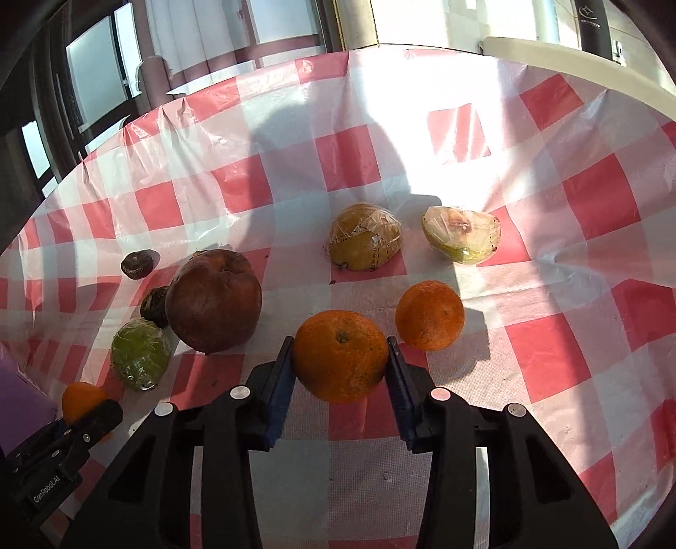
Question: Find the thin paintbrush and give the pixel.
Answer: Thin paintbrush not found.

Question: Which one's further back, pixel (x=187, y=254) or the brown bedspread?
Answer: Brown bedspread not visible.

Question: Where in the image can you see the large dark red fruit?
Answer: (x=213, y=301)

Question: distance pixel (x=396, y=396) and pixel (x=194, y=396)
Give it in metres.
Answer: ~0.133 metres.

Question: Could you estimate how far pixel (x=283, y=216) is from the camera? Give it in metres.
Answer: ~0.254 metres.

